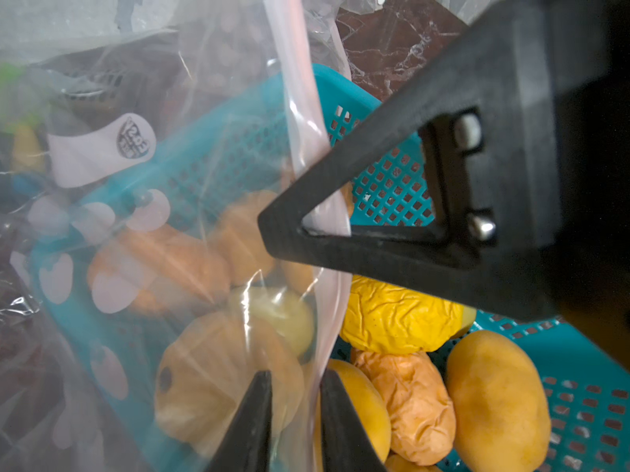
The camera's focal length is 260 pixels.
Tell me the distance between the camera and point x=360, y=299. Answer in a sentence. Looking through the camera, point x=360, y=299 is about 18.1 cm away.
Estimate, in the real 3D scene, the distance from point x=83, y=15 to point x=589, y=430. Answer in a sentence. The distance separating point x=83, y=15 and point x=589, y=430 is roughly 67.5 cm.
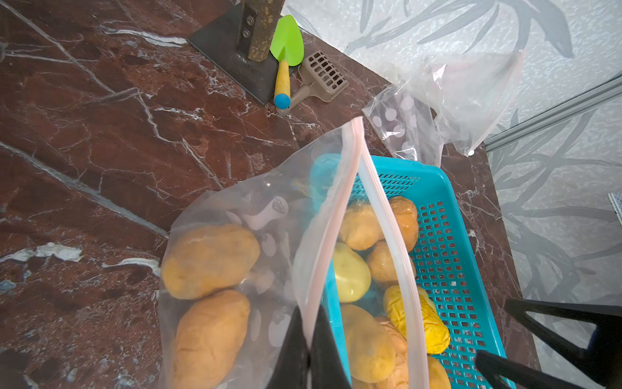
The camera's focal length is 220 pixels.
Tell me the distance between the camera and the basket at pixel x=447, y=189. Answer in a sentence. Looking through the camera, the basket at pixel x=447, y=189 is about 35.1 cm away.
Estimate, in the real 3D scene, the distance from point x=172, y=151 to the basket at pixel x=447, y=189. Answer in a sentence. The distance separating point x=172, y=151 and the basket at pixel x=447, y=189 is roughly 40.5 cm.
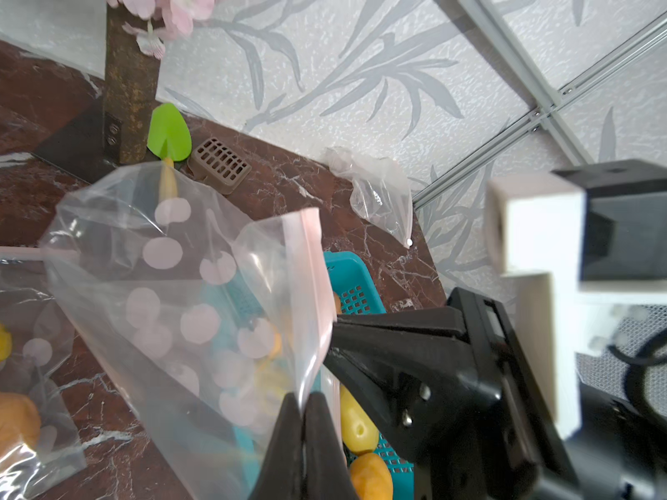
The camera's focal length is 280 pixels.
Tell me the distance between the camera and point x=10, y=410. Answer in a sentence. Looking through the camera, point x=10, y=410 is about 19.2 cm away.
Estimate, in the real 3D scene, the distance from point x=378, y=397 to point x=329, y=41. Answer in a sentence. The distance separating point x=378, y=397 and point x=329, y=41 is roughly 53.6 cm.
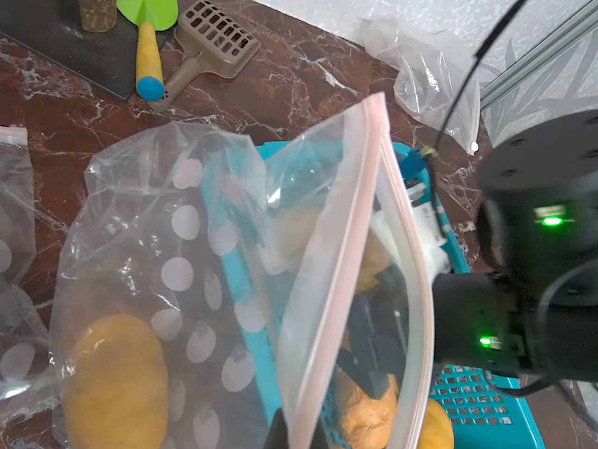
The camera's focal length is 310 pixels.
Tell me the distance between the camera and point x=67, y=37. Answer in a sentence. Looking through the camera, point x=67, y=37 is about 33.4 cm away.
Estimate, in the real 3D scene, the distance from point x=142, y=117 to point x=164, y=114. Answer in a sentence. The distance separating point x=142, y=117 and point x=164, y=114 is roughly 2.4 cm.
